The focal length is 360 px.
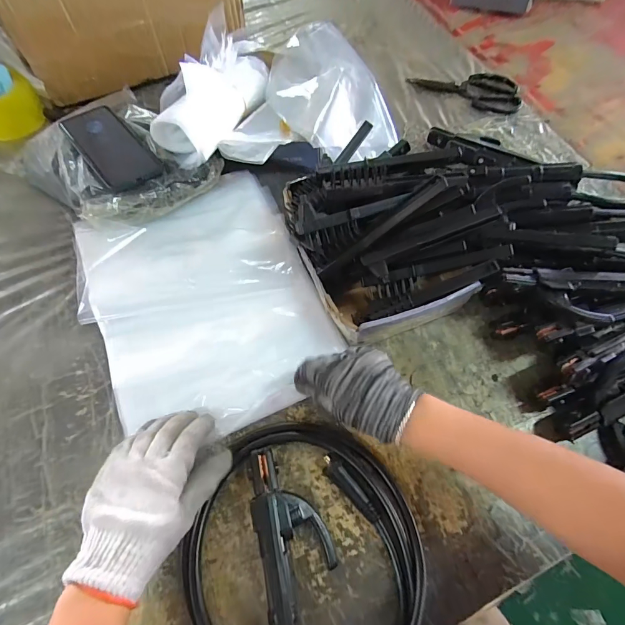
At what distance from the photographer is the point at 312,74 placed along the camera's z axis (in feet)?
2.122

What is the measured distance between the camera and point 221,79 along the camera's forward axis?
0.539 m

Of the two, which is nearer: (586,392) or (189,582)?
(189,582)

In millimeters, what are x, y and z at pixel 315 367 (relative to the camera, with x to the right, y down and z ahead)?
(3, 55, 357)

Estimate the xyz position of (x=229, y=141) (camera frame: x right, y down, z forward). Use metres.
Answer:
(-0.120, -0.249, 0.523)

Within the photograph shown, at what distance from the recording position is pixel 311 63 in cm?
64.6

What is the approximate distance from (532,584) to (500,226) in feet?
3.708

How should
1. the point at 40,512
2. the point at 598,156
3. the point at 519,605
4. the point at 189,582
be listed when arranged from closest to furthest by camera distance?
1. the point at 189,582
2. the point at 40,512
3. the point at 598,156
4. the point at 519,605

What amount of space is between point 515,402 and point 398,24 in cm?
88.5

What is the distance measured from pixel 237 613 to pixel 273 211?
0.472 meters

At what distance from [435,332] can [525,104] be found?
57.4cm

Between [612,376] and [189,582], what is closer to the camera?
[189,582]

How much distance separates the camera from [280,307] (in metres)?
0.460

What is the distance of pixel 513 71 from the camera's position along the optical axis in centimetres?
77.9

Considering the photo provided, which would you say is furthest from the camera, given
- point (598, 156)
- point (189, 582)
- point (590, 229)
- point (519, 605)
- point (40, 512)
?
point (519, 605)

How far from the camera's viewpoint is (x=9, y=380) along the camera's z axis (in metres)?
0.428

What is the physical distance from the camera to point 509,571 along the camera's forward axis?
36.3 centimetres

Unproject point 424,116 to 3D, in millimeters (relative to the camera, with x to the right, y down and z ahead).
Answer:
(214, -375, 688)

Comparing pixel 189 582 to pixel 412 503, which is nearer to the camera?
pixel 189 582

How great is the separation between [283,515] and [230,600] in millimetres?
91

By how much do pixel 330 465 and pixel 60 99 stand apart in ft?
2.478

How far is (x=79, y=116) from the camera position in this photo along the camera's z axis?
1.779 ft

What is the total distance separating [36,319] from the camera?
0.466m
